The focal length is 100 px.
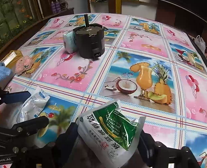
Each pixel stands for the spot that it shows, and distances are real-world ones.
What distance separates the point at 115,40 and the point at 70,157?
0.276 m

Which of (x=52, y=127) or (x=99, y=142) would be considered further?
(x=52, y=127)

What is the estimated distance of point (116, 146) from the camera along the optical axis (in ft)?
0.249

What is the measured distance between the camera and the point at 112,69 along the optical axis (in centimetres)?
18.4

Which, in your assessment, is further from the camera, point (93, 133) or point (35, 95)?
point (35, 95)

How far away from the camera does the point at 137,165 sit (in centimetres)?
8.3

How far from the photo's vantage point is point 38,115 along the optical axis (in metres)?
0.132

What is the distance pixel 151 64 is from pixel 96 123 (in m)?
0.163

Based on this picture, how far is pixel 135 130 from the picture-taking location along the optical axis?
86mm

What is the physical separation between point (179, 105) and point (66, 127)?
0.572 feet

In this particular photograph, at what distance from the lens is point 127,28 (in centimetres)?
32.7

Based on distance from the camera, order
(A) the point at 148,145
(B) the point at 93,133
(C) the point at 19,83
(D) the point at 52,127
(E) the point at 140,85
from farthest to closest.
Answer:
(C) the point at 19,83
(E) the point at 140,85
(D) the point at 52,127
(B) the point at 93,133
(A) the point at 148,145

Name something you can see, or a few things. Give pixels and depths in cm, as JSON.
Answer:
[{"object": "round table", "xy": [155, 55], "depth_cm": 21.4}]

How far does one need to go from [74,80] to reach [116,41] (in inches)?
6.39

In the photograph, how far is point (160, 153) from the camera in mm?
54

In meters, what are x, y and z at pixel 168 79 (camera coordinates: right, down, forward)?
(0.121, -0.011, 0.164)

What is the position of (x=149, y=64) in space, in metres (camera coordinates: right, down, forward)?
(0.093, -0.042, 0.191)

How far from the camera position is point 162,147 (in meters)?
0.061
